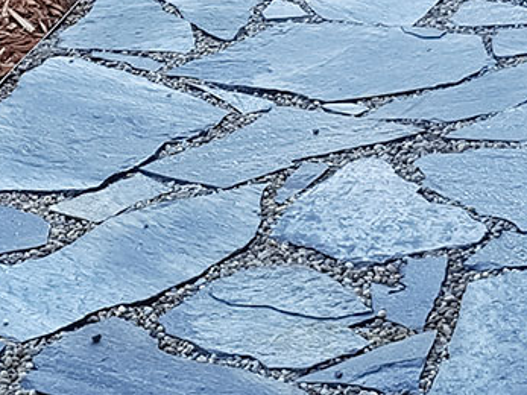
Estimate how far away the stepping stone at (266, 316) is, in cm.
272.3
